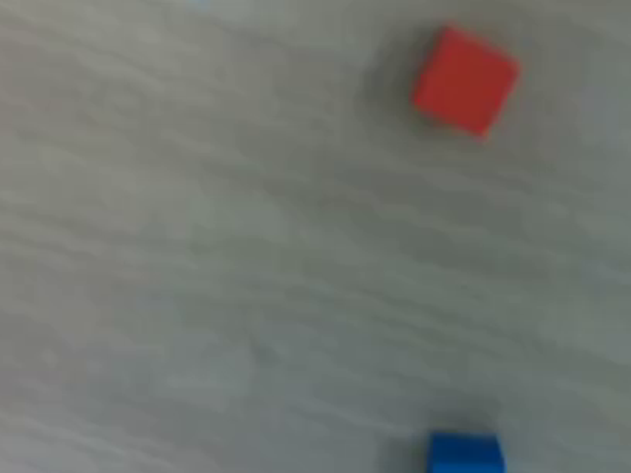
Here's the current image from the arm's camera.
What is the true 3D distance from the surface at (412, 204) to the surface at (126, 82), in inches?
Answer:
About 4.1 in.
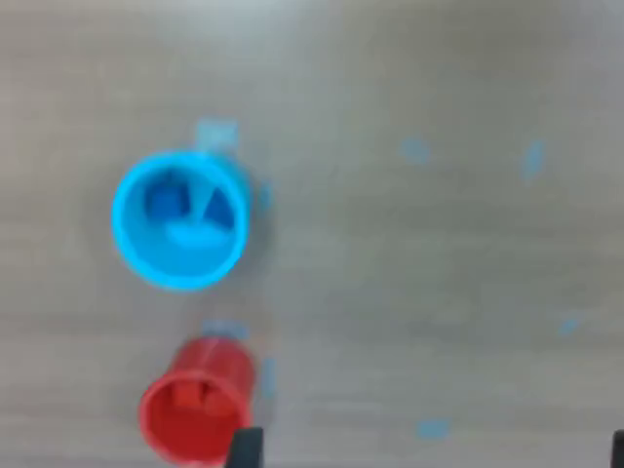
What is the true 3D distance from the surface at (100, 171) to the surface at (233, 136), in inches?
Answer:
About 4.6 in.
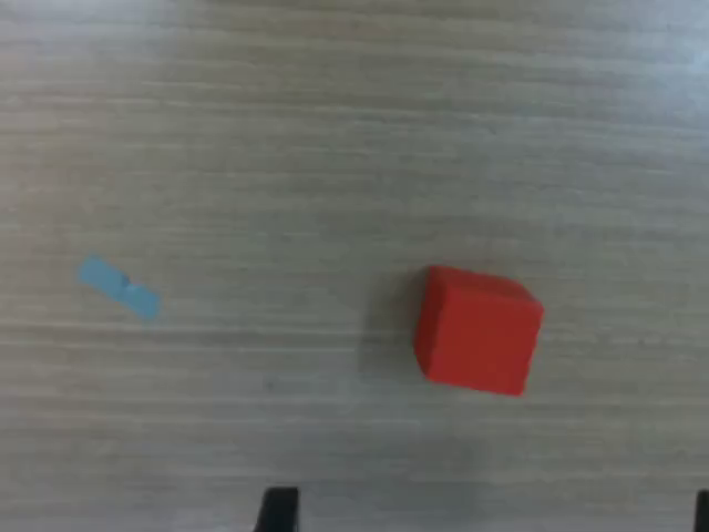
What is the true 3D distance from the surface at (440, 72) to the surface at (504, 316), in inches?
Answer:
About 2.6 in.
